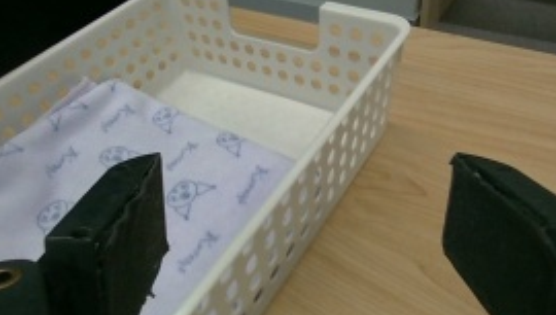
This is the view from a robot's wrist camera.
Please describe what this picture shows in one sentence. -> Two dark gripper jaws are positioned above a wood-grain surface, on which a white perforated basket holds a pale cloth printed with blue cartoon faces and lettering.
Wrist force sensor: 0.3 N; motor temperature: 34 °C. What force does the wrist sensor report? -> The wrist sensor reports a force of 0.3 N.
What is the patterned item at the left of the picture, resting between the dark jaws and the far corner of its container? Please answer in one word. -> Cloth
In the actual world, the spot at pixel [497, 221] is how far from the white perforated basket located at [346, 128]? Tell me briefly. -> approx 6.0 inches
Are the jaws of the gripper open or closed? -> They are open.
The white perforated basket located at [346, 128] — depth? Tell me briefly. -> Close to 9.2 inches.
